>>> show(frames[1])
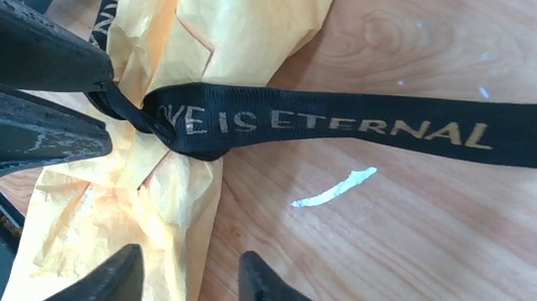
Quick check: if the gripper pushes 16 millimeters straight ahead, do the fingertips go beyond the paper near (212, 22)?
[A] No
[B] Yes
A
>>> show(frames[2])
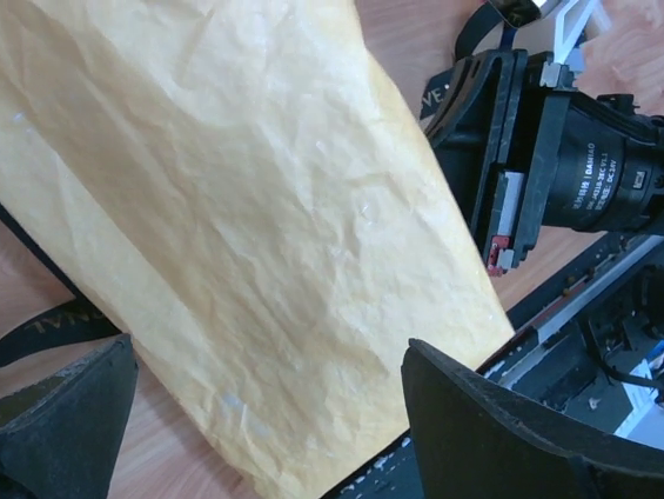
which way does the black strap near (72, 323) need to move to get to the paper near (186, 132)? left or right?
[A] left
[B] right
B
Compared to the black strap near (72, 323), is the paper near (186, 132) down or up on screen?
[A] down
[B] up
B
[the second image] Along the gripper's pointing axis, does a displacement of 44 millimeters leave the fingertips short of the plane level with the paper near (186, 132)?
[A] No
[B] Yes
B
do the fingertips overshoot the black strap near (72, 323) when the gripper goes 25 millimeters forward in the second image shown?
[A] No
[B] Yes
A
